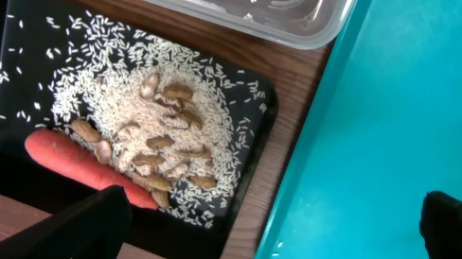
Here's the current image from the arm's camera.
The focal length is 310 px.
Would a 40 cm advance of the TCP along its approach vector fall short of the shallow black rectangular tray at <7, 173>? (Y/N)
N

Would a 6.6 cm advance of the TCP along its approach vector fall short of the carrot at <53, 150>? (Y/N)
Y

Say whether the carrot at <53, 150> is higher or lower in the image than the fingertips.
higher

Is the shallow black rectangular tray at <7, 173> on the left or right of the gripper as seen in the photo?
left

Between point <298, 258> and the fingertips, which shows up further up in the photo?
the fingertips

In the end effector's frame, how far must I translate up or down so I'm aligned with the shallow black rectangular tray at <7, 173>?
down 12.9 cm

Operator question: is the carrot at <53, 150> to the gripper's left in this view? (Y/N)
Y

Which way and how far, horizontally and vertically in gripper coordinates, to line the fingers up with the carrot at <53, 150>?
left 20.4 cm, down 9.6 cm

